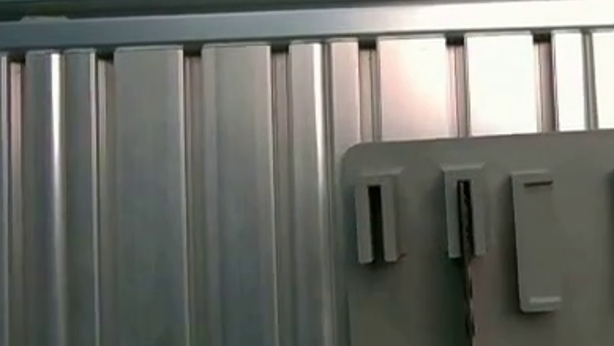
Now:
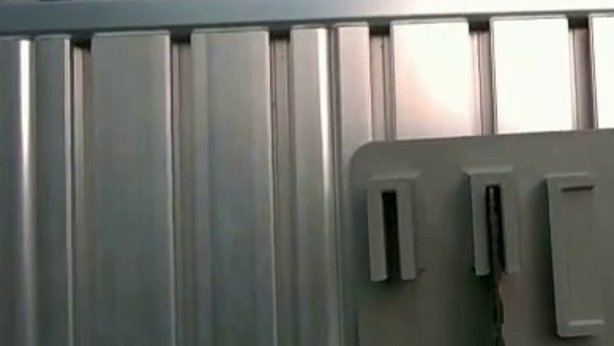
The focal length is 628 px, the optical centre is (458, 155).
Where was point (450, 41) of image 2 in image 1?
[429, 54]
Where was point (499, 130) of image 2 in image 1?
[472, 132]
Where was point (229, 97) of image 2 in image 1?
[235, 103]
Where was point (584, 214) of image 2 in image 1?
[545, 205]
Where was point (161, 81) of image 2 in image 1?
[176, 89]
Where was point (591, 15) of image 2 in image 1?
[553, 31]
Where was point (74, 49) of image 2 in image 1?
[99, 62]
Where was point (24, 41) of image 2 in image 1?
[54, 55]
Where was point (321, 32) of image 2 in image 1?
[316, 46]
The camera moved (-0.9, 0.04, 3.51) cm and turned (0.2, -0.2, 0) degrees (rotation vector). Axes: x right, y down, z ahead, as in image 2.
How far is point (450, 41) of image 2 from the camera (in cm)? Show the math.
Match in image 1: (429, 54)
Lens distortion: small
With the camera's turn undone = (429, 54) rotated by (-0.2, 0.2, 0) degrees = (431, 56)
Disparity in x = 431 - 450 = -19 px
Pixels from centre = 431 - 458 = -27 px
Depth = (focal length × move right - pixels from centre × move ahead) / disparity = (628 × (-0.9) - (-27) × 3.51) / (-19) = (-565.2 - (-94.77)) / (-19) = -470.43 / (-19) = 24.8 cm
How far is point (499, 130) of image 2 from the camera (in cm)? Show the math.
Match in image 1: (472, 132)
Lens distortion: small
With the camera's turn undone = (472, 132) rotated by (-0.2, 0.2, 0) degrees = (474, 134)
Disparity in x = 474 - 499 = -25 px
Pixels from centre = 474 - 458 = 16 px
Depth = (focal length × move right - pixels from centre × move ahead) / disparity = (628 × (-0.9) - 16 × 3.51) / (-25) = (-565.2 - 56.16) / (-25) = -621.36 / (-25) = 24.9 cm
